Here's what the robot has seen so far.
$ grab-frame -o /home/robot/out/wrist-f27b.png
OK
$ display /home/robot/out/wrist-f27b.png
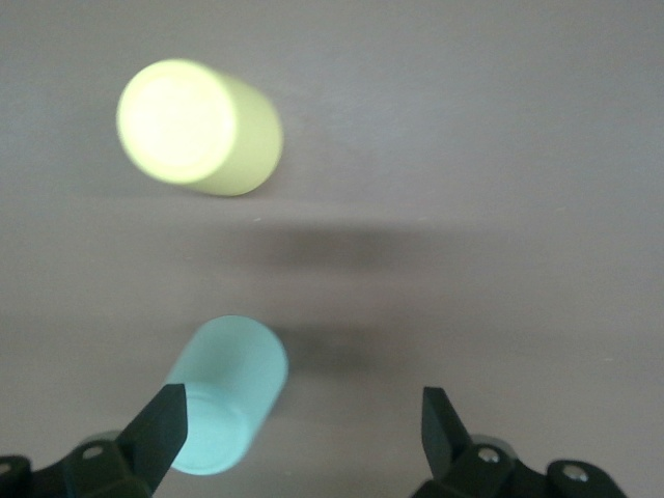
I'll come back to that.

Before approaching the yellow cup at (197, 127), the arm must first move 53 mm to the left and 114 mm up.
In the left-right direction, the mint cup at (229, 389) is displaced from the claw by 46 mm to the left.
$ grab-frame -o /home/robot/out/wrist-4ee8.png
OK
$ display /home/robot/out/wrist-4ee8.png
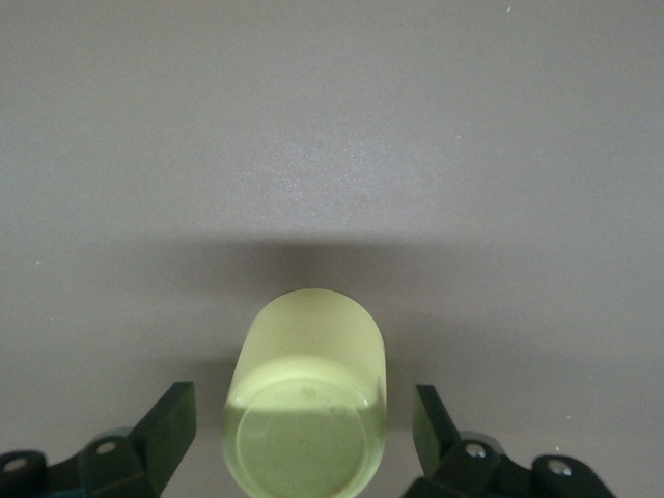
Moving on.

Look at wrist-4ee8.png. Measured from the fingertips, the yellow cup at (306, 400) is 35 mm away.
